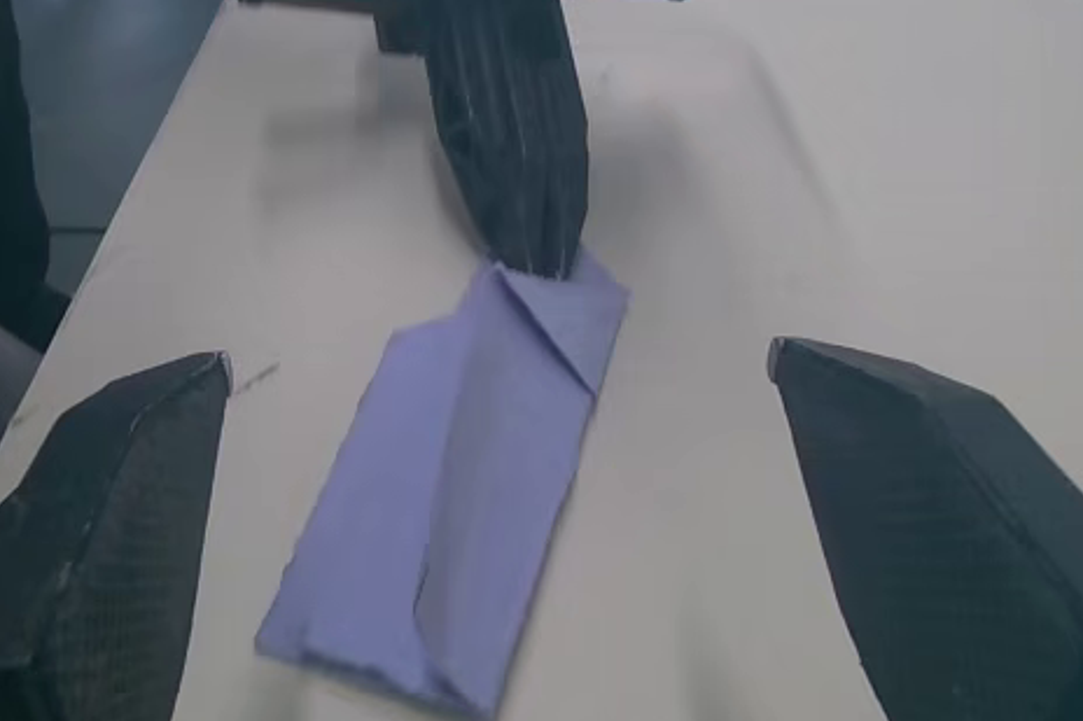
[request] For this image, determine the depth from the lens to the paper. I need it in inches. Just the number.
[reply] 7
